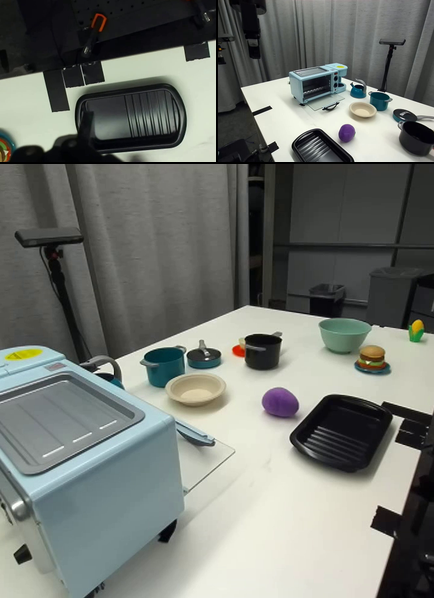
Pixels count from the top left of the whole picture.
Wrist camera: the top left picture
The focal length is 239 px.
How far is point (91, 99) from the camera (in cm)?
57.5
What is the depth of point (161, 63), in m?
0.537
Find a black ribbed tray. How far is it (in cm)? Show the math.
Location: (133, 118)
Edge pixels: (127, 88), (133, 151)
Apparent size = sqrt((133 - 127)**2 + (151 - 88)**2) = 63 px
Actual size ~ 15.1 cm
Distance = focal length * actual size / apparent size = 239 * 15.1 / 63 = 57.3 cm
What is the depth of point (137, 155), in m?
0.601
